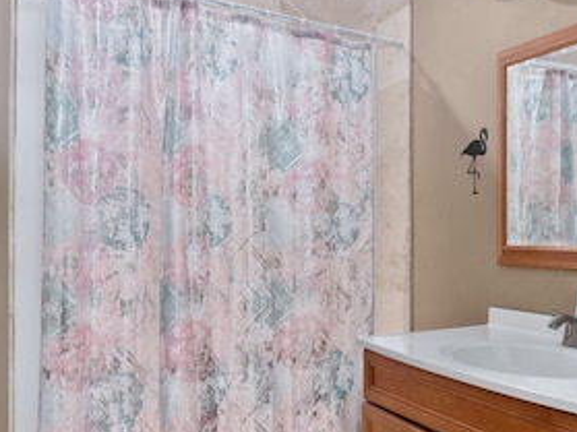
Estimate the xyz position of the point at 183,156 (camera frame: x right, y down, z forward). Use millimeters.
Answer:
(-340, -199, 2174)

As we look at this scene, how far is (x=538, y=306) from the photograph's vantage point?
1821 millimetres

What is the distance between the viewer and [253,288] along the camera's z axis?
2.26 m

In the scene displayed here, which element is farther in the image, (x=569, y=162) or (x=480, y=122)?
(x=480, y=122)

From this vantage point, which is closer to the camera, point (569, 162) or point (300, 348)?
point (569, 162)

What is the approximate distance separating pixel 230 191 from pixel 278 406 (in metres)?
0.80

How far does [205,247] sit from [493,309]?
991mm

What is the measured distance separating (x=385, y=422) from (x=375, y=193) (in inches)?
43.7

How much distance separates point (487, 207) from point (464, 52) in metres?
0.56

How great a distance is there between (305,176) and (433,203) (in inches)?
19.5

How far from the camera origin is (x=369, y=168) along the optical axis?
2.49 metres

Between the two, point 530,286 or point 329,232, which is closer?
point 530,286

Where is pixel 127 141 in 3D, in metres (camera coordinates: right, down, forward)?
(-0.50, -0.24, 2.10)

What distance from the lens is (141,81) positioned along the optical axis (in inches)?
83.7

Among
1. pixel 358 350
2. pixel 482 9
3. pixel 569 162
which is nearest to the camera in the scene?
pixel 569 162

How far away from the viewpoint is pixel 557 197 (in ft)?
5.83

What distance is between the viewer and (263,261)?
228 cm

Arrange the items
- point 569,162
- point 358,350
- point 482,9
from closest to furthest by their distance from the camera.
point 569,162 → point 482,9 → point 358,350

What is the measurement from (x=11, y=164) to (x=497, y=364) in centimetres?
154

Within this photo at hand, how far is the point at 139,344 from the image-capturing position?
2094 mm

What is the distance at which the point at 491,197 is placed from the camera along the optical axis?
2.04 metres

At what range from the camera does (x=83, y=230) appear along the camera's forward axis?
2.04 meters

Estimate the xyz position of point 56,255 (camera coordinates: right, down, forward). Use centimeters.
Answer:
(-69, 12, 202)
